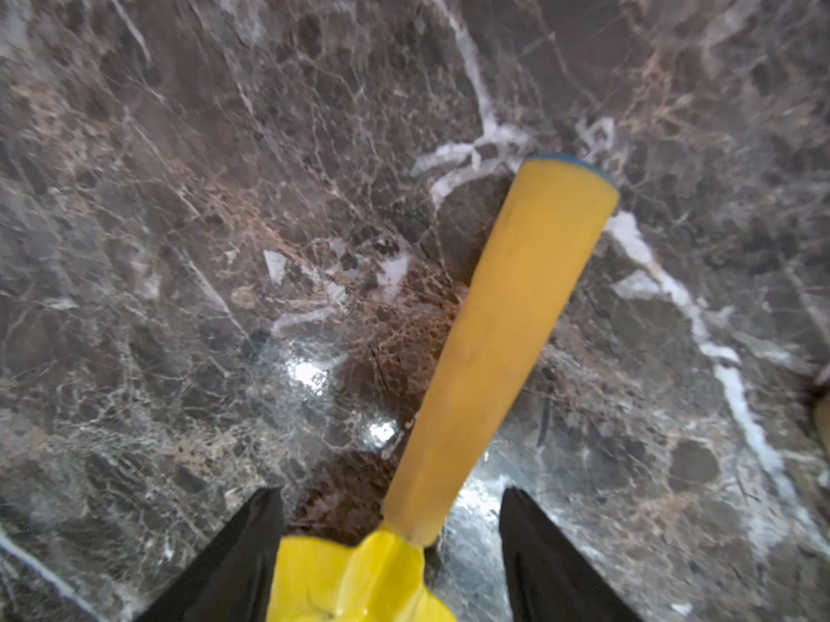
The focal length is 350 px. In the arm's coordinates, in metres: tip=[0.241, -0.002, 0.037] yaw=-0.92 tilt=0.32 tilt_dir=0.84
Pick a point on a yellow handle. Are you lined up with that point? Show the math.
Yellow handle: pixel (561, 199)
Spot straight below the gripper: (391, 500)
Gap right in the image ≈ 0.041 m
Gap up in the image ≈ 0.076 m
Image right, in the arm's axes = (cos(yaw), sin(yaw)) = (cos(-0.92), sin(-0.92)) = (0.606, -0.796)
Image up, in the arm's axes = (-sin(yaw), cos(yaw)) = (0.796, 0.606)
Move = gap right * image right + gap up * image up = 0.041 * (0.606, -0.796) + 0.076 * (0.796, 0.606) = (0.085, 0.013) m
Target = tip + move = (0.241, -0.002) + (0.085, 0.013) = (0.326, 0.011) m
Length of the move = sqrt(0.085^2 + 0.013^2) = 0.086 m
Lined up (within 0.02 m)? 0.086 >= 0.02, so no
